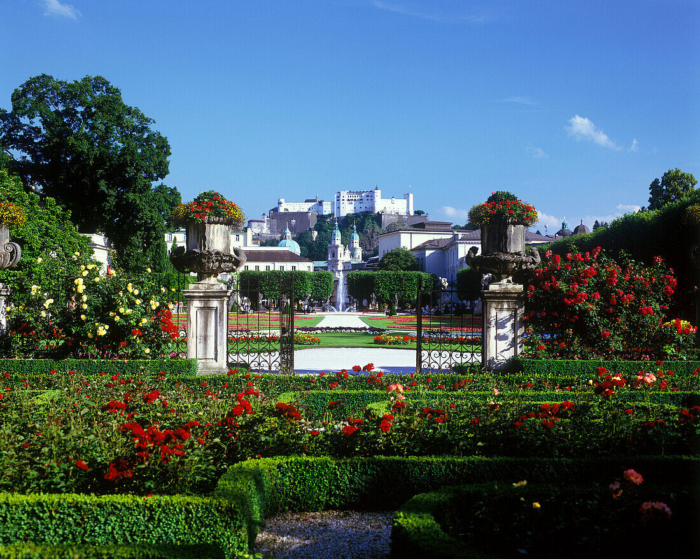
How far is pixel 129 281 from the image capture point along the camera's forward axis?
375 inches

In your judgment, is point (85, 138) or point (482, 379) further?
point (85, 138)

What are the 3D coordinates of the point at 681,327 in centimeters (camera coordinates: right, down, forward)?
(595, 86, 971)

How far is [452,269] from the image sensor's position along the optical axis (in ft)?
237

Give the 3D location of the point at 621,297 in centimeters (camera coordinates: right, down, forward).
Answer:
(483, 31, 963)

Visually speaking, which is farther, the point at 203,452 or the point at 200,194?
the point at 200,194

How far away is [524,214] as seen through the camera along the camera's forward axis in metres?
9.30

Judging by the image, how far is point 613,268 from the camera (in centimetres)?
1005

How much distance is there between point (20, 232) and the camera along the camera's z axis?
19562 mm

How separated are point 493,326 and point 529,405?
398 centimetres

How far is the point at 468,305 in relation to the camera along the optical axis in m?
39.9

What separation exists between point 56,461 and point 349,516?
2.32 metres

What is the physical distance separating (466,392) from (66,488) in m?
5.02

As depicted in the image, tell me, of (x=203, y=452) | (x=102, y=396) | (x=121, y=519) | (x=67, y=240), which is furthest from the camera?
(x=67, y=240)

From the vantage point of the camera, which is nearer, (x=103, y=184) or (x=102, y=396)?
(x=102, y=396)

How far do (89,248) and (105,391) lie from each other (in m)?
18.6

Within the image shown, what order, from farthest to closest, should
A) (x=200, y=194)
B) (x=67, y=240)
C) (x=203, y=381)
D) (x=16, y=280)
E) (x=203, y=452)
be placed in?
(x=67, y=240) > (x=16, y=280) > (x=200, y=194) > (x=203, y=381) > (x=203, y=452)

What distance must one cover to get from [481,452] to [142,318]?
6492mm

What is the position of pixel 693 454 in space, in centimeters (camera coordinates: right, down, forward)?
(314, 160, 495)

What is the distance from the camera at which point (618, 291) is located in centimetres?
965

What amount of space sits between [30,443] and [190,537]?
1.75m

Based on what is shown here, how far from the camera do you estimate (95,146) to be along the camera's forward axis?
24797mm

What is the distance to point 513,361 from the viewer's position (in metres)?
9.27
